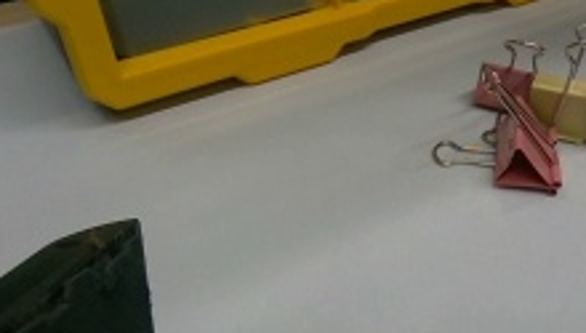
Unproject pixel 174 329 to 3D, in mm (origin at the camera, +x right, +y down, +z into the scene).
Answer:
(-38, 54, 194)

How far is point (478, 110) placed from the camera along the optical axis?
285 millimetres

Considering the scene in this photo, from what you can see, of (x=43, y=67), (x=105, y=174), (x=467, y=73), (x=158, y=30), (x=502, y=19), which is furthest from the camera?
(x=502, y=19)

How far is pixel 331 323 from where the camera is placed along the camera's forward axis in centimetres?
18.9

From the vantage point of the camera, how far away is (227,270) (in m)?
0.212

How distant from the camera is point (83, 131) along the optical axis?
0.289m

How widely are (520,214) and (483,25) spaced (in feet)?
0.580

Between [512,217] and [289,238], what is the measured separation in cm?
8.9

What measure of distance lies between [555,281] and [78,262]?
170 millimetres

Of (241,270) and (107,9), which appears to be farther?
(107,9)

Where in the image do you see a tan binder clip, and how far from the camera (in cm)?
(582, 107), 24.5 cm

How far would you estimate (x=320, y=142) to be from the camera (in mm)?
271

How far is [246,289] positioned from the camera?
205mm

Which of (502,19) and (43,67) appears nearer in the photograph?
(43,67)

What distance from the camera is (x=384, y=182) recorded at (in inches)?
9.64

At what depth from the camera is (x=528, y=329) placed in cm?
17.9

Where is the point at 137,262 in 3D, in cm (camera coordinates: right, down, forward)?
(-2.2, 1.4, 8.7)
